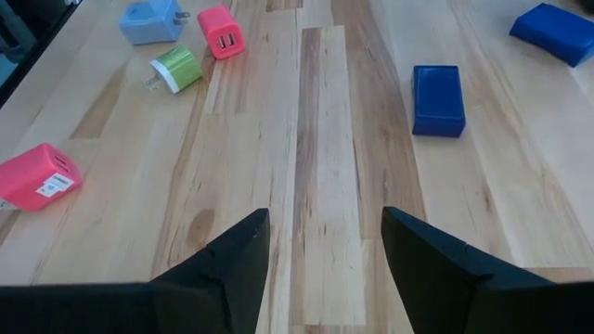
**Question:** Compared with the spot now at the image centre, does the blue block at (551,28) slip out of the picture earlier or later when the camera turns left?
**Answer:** Earlier

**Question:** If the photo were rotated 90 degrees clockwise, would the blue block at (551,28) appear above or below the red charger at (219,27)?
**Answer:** Below

